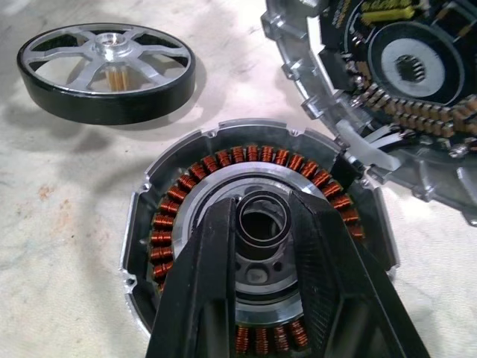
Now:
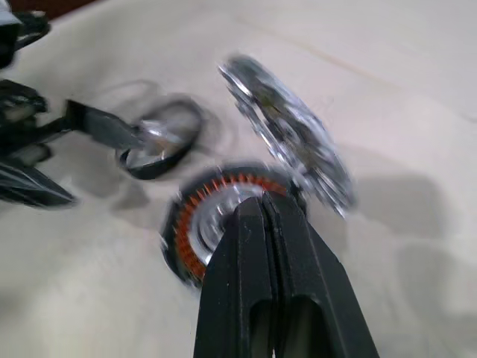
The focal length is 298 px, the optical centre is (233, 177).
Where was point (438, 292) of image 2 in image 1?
out of view
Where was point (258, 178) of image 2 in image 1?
[279, 155]
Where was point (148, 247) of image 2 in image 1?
[89, 275]
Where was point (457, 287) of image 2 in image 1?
out of view
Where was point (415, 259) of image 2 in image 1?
out of view
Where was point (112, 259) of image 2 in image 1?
[20, 302]
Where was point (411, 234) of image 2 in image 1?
out of view
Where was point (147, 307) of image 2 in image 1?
out of view
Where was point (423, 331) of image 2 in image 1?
out of view
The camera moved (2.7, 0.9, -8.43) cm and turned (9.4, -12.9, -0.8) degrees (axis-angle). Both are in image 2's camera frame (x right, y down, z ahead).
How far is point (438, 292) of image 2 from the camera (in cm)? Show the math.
Same point in image 1: out of view, so can't triangulate
Depth ≈ 15.2 cm
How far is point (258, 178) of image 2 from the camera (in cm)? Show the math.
Same point in image 1: (279, 155)
Lens distortion: small
Without the rotation = (279, 155) rotated by (-9.4, 12.9, 0.8) degrees = (352, 206)
Shift in x = 352 - 258 = 94 px
Pixels from centre = 352 - 233 = 119 px
Depth = (focal length · move right - pixels from centre · move ahead) / shift = (298 · 2.7 - 119 · (-8.43)) / 94 = (804.6 - (-1003.17)) / 94 = 1807.77 / 94 = 19.2 cm
